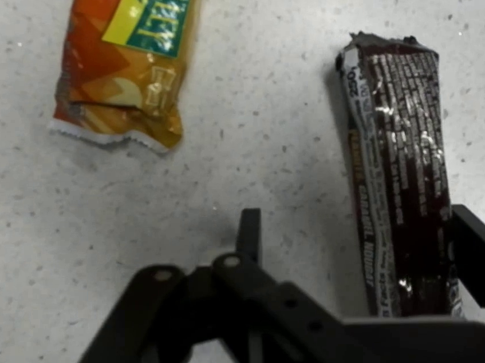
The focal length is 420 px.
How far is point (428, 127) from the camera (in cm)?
14.0
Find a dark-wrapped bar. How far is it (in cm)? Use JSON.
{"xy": [408, 169], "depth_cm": 13.9}
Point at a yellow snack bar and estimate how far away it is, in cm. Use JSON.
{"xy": [127, 66], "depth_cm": 14.2}
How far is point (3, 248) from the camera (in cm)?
17.6
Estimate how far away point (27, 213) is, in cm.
17.4
